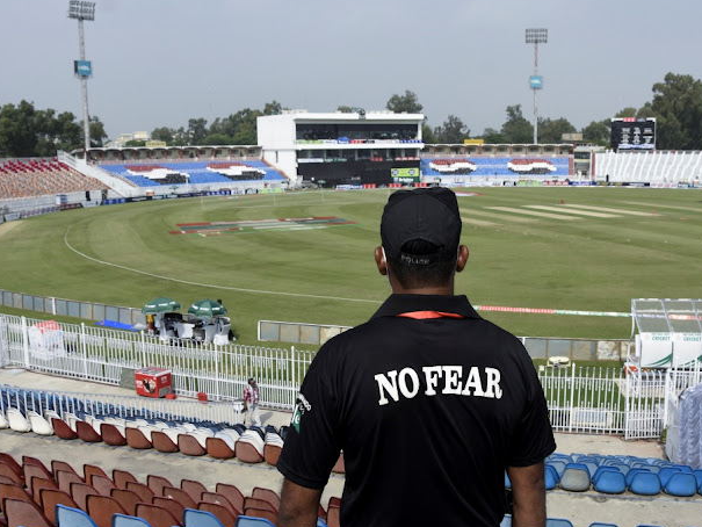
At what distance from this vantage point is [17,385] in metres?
21.3

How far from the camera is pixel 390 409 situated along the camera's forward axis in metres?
2.76

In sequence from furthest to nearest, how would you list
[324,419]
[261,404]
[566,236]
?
[566,236], [261,404], [324,419]

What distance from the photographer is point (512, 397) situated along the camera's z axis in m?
2.84

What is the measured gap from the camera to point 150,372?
20.7 metres

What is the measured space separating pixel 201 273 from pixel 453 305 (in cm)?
3795

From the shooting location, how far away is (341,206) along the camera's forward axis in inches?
3082

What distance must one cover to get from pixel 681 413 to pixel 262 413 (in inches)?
399

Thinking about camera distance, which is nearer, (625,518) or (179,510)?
(179,510)

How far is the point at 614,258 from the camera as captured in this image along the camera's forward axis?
4236 centimetres

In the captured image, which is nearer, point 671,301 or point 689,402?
point 689,402

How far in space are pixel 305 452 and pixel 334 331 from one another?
69.3ft

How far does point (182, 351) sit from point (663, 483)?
1398 centimetres

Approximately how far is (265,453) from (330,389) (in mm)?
9526

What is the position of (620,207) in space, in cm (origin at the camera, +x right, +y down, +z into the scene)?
(2588, -541, 7210)

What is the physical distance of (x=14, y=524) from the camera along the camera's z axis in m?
7.63

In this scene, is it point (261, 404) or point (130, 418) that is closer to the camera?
point (130, 418)

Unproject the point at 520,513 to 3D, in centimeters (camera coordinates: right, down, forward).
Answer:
(67, 99, 294)

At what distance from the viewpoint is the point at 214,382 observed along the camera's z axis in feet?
67.6

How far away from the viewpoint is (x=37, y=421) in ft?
43.3

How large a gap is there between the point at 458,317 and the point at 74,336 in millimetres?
21225

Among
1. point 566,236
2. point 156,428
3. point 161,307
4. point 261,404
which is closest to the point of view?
point 156,428

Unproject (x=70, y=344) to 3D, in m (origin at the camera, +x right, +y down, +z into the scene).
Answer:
(-8.77, 2.52, 23.44)
